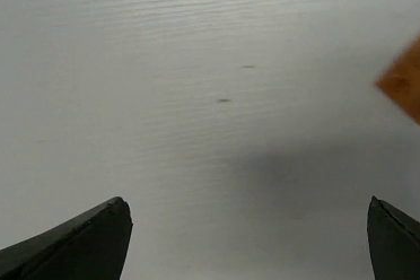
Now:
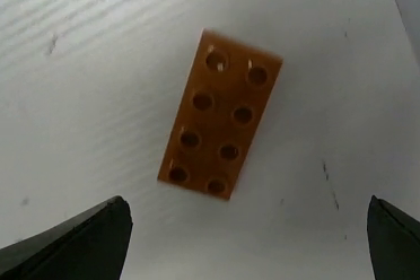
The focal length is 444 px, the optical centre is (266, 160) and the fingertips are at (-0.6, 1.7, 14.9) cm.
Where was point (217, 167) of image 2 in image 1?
out of view
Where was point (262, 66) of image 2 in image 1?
out of view
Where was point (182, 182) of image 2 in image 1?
[395, 93]
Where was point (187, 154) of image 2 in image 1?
[414, 69]
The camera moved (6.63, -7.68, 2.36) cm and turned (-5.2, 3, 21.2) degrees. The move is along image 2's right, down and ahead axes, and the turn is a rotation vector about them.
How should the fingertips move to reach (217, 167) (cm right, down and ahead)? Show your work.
Match in image 1: out of view, so can't triangulate
Estimated depth ~ 18.2 cm
Right of the camera = (x - centre x) * depth / focal length = (217 - 266) * 18.2 / 444 = -2.0 cm
Down from the camera = (y - centre y) * depth / focal length = (167 - 160) * 18.2 / 444 = 0.3 cm
Offset = (right, down, depth) - fingertips = (-2.0, 0.3, 18.2) - (-0.6, 1.7, 14.9) = (-1.4, -1.4, 3.3) cm
If I closed now, would that point be between the fingertips? no
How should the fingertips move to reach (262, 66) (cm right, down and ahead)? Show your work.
Match in image 1: out of view, so can't triangulate
Estimated depth ~ 16.4 cm
Right of the camera = (x - centre x) * depth / focal length = (262 - 266) * 16.4 / 444 = -0.1 cm
Down from the camera = (y - centre y) * depth / focal length = (66 - 160) * 16.4 / 444 = -3.5 cm
Offset = (right, down, depth) - fingertips = (-0.1, -3.5, 16.4) - (-0.6, 1.7, 14.9) = (0.5, -5.2, 1.5) cm
If I closed now, would that point be between the fingertips? no
